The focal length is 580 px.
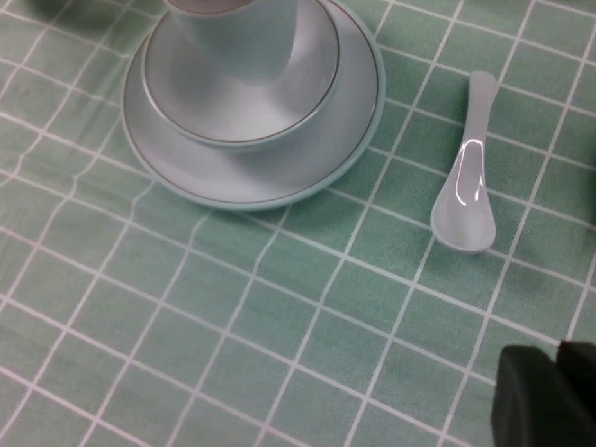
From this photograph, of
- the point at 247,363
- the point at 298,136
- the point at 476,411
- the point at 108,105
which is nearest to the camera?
the point at 476,411

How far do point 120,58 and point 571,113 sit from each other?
0.33 m

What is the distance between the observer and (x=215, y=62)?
360mm

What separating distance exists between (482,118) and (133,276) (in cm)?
25.4

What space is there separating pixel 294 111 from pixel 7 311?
8.95 inches

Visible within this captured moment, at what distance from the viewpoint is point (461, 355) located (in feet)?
1.13

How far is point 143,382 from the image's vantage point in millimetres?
364

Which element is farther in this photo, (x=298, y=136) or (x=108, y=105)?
(x=108, y=105)

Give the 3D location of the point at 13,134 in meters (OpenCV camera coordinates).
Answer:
(-0.205, -0.065, 0.440)

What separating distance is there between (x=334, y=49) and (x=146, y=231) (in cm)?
17.2

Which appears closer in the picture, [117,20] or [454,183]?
[454,183]

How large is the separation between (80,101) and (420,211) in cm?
26.1

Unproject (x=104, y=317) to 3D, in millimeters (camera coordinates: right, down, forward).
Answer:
(-124, 60, 382)

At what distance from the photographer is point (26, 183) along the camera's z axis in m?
0.42

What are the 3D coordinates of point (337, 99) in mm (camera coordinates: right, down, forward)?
(28, -85, 402)

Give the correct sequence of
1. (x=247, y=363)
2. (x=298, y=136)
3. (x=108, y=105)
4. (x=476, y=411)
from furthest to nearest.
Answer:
(x=108, y=105) → (x=298, y=136) → (x=247, y=363) → (x=476, y=411)

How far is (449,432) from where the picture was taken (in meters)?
0.33

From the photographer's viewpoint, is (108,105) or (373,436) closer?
(373,436)

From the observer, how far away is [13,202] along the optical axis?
0.42m

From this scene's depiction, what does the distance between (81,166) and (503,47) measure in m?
0.31

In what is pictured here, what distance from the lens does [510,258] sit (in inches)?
14.18

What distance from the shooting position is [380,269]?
1.211 feet

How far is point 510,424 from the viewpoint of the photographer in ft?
0.29
